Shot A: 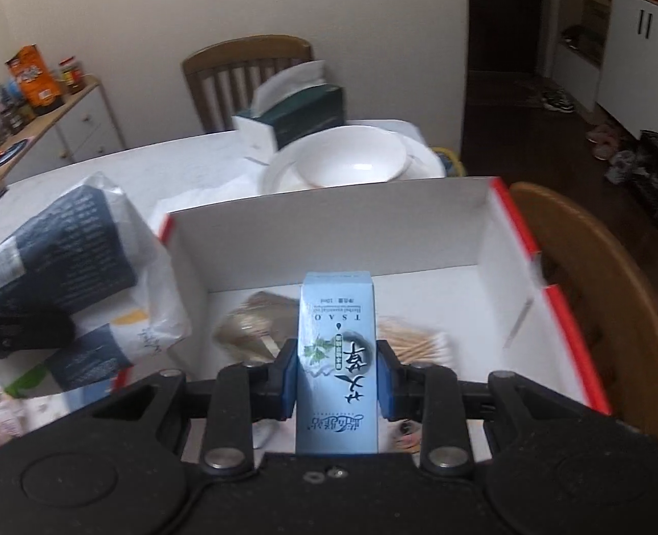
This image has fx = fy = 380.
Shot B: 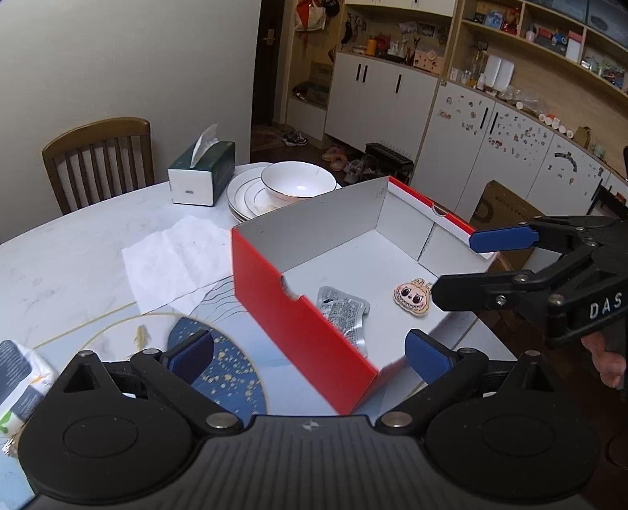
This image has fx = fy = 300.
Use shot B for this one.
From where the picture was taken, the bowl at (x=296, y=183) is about 48.2 cm away.
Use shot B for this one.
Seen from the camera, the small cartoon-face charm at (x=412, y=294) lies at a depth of 38.0 cm.
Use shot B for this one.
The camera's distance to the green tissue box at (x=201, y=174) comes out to 47.0 cm.
